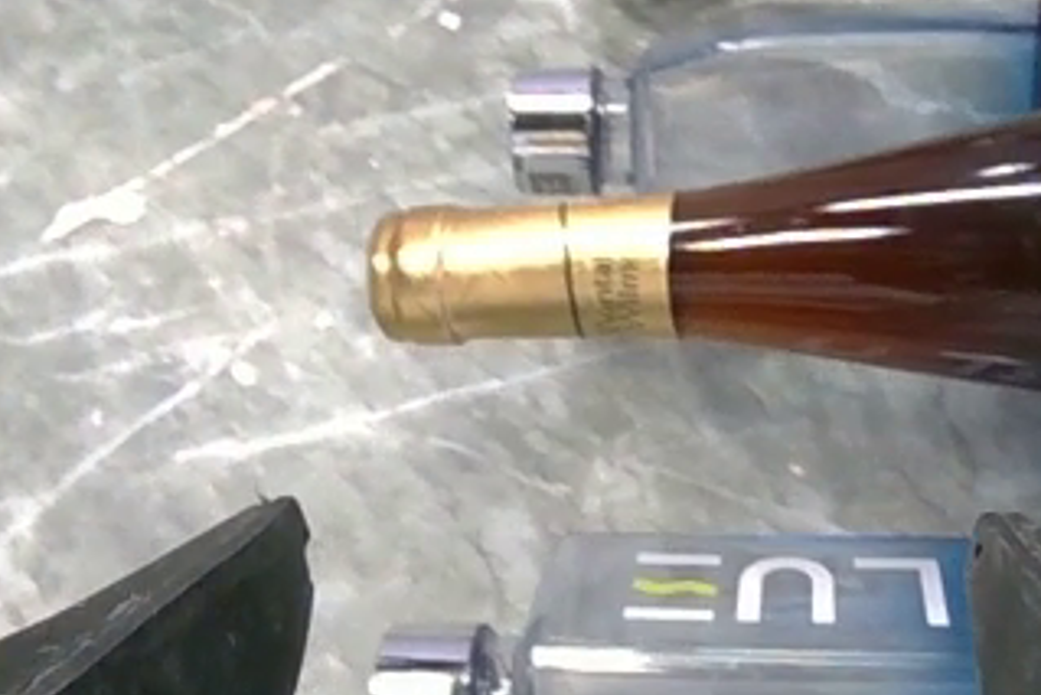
[INFO] the gold cap width: 26 millimetres
[INFO] longest side of the gold cap: 61 millimetres
